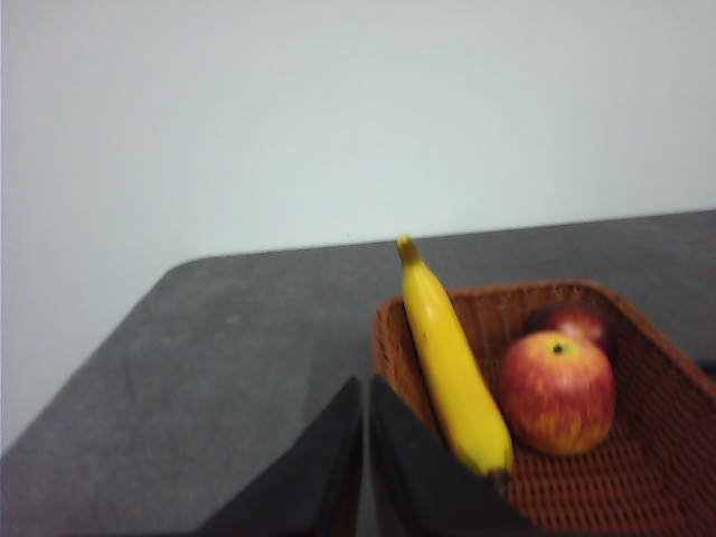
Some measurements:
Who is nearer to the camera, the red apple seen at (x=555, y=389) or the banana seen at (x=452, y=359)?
The red apple

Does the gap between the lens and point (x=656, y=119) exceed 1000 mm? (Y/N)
N

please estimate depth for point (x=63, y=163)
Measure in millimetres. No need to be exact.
Roughly 678 mm

